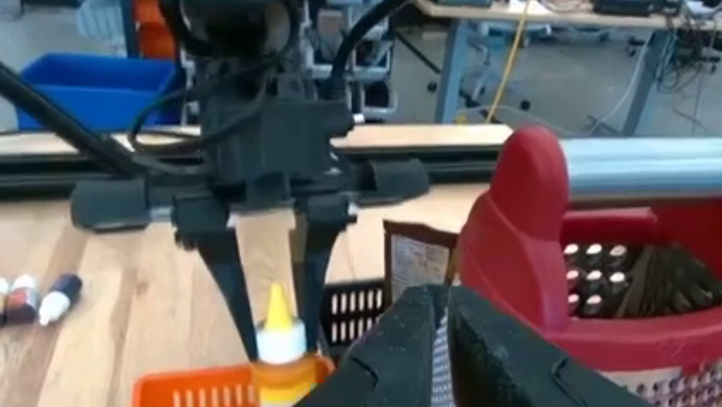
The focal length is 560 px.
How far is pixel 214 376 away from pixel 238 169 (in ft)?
0.447

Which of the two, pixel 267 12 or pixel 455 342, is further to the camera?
pixel 267 12

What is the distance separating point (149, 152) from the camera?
25.84 inches

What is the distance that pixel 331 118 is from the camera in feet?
0.833

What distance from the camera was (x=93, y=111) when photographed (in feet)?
6.471

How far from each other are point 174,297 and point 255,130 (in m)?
0.264

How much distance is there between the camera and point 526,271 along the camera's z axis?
0.181 meters

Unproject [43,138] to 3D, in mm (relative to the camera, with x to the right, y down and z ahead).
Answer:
(-372, -76, 668)

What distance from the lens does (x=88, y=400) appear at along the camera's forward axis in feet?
1.207

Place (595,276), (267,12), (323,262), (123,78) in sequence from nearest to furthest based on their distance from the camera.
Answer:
1. (267,12)
2. (595,276)
3. (323,262)
4. (123,78)

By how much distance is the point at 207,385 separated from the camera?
0.324 m

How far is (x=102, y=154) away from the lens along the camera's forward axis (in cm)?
57.2

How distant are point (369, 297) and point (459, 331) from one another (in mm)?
327

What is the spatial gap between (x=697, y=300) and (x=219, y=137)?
0.221m

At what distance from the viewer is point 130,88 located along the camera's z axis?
7.144 feet

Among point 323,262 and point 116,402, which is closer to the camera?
point 323,262

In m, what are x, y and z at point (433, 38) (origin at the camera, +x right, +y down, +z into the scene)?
(0.498, -1.124, 3.824)

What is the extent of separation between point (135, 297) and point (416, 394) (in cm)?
44.1

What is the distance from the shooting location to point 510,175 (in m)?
0.188

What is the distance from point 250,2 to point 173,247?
343 mm

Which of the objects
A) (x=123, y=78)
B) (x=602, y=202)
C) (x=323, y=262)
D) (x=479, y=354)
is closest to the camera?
(x=479, y=354)

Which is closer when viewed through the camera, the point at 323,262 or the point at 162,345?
the point at 323,262

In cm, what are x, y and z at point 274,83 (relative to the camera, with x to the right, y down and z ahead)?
(-4.3, -6.0, 28.1)
